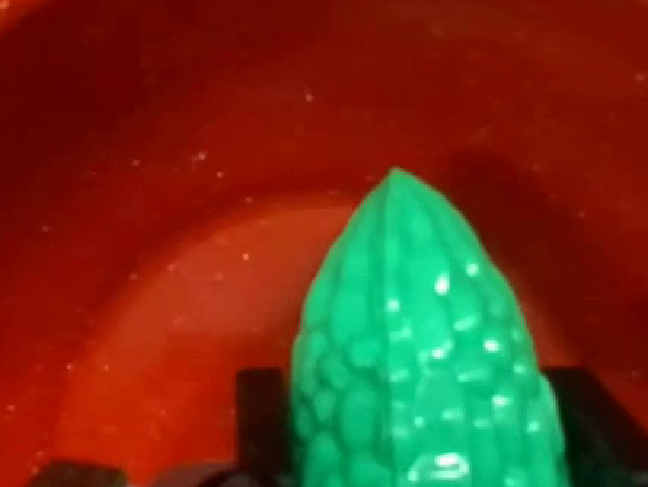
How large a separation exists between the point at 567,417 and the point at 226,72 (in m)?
0.073

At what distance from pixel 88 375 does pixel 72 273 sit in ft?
0.061

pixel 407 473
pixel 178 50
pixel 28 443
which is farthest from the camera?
pixel 28 443

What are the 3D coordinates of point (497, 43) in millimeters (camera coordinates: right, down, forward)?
(24, -28, 155)

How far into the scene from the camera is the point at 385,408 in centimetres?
14.0

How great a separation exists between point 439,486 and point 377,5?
2.63 inches

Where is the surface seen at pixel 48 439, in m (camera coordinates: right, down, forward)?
(-0.048, 0.034, 0.181)

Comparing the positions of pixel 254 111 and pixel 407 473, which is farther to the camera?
pixel 254 111

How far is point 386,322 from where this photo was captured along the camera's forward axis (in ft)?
0.477

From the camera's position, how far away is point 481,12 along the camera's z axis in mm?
151

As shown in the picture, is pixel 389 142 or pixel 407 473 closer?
pixel 407 473

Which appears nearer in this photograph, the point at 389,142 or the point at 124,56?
the point at 124,56

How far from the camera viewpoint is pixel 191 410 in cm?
18.2

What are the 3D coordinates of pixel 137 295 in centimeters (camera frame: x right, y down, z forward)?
(-3.2, 0.9, 18.3)

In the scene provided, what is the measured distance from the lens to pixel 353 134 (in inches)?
6.95

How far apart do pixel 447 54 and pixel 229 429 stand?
72 millimetres

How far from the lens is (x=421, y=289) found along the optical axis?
0.485ft

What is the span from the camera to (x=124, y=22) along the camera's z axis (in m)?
0.149

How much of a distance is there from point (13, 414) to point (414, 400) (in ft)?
0.246

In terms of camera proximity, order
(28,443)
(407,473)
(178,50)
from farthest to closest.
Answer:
(28,443) → (178,50) → (407,473)

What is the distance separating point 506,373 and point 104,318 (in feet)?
0.237

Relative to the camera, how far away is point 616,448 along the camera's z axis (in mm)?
143

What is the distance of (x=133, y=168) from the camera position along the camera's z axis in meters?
0.173
